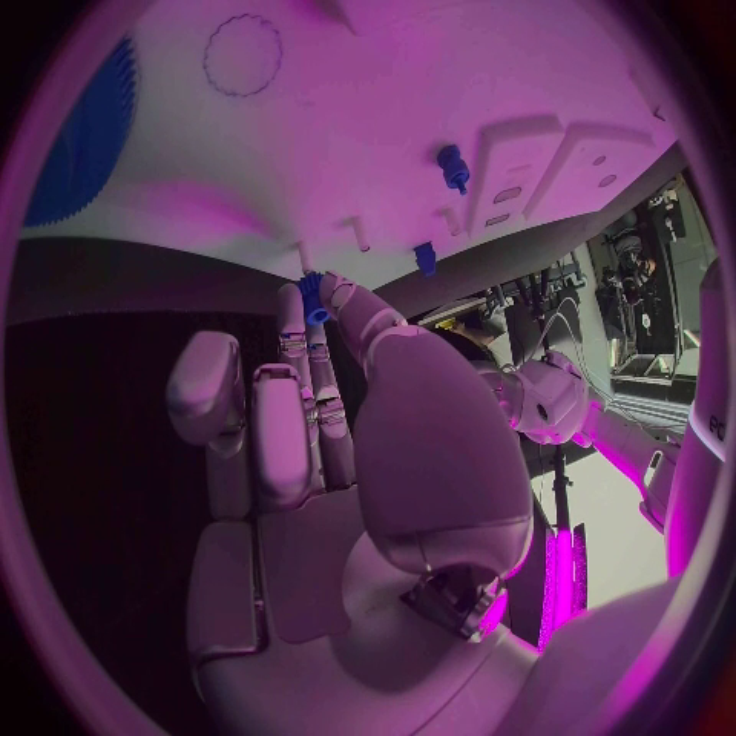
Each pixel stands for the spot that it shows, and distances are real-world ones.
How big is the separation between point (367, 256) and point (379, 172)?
0.092m

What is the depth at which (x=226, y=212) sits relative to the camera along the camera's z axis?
0.259ft

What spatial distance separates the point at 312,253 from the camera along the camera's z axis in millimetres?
149

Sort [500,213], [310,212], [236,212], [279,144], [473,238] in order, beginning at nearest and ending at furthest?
[279,144] → [236,212] → [310,212] → [500,213] → [473,238]

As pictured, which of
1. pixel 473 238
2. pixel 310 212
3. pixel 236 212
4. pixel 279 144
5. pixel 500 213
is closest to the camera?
pixel 279 144

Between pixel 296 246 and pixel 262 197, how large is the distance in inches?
1.96

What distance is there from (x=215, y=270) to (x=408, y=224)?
0.152m

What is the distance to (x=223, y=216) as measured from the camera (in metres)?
0.081

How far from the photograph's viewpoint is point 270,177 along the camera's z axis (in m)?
0.073

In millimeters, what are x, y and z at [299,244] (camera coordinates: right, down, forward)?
(-42, -67, 129)

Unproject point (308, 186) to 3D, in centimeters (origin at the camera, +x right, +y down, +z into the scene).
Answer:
(-2.6, -7.3, 8.7)

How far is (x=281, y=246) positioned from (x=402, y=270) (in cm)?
15.7

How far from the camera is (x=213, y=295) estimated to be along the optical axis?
15.3cm

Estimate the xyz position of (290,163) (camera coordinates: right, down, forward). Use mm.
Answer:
(-31, -72, 71)

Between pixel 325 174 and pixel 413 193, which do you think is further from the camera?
pixel 413 193

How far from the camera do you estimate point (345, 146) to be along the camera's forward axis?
0.071 metres

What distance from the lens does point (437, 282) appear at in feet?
1.128

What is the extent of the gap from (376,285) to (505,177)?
7.39 inches

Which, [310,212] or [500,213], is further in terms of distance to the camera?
[500,213]

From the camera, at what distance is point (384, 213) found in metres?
0.128

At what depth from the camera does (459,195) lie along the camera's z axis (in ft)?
0.398

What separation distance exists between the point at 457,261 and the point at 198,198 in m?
0.292
